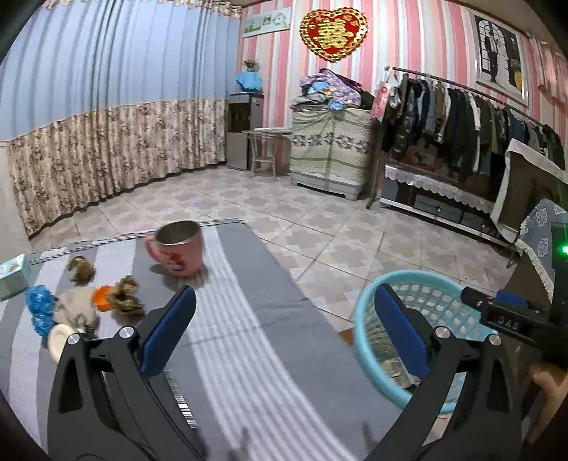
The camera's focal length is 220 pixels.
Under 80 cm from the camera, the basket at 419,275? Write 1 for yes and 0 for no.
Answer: 1
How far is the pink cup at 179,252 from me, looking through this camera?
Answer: about 27.6 cm
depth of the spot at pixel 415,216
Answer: about 178.8 cm
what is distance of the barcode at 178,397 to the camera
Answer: about 14.6 cm
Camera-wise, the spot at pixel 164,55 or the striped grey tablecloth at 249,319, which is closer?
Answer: the striped grey tablecloth at 249,319
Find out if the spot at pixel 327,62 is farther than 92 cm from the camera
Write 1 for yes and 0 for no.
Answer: 1
